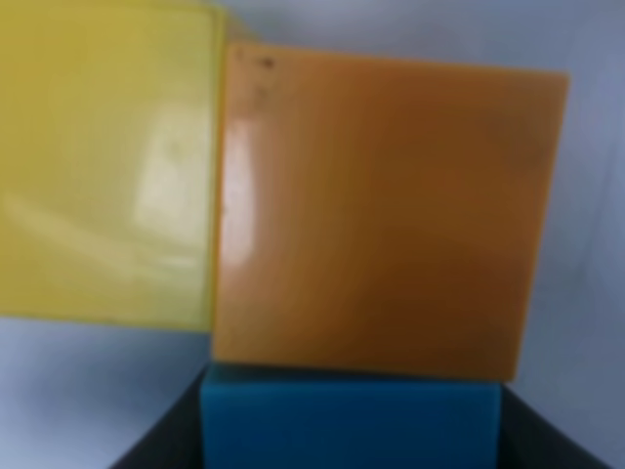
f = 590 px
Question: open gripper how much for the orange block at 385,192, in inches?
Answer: 1.6 in

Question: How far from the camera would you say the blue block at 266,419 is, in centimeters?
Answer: 8.3 cm

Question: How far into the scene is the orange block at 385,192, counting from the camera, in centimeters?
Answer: 7.7 cm

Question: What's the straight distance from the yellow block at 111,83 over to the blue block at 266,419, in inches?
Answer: 2.0 in

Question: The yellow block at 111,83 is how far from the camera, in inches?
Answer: 3.0 in

